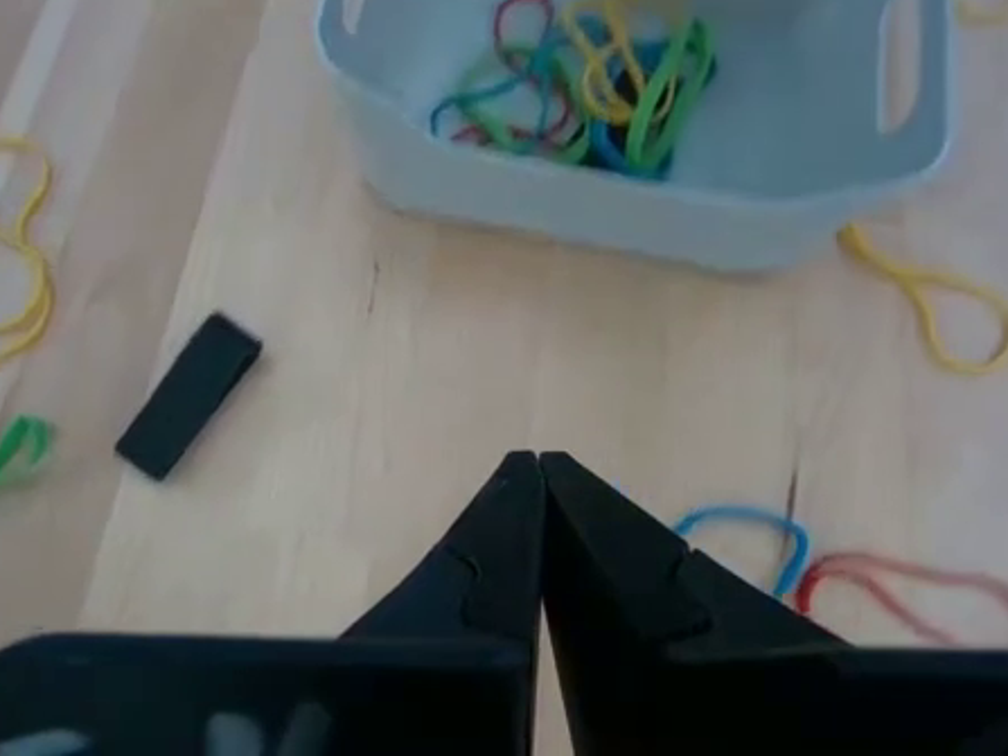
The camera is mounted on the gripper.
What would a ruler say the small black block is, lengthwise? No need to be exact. Estimated 6 cm.
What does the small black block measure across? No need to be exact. It's about 2 cm across.
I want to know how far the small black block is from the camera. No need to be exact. That's 25 cm.
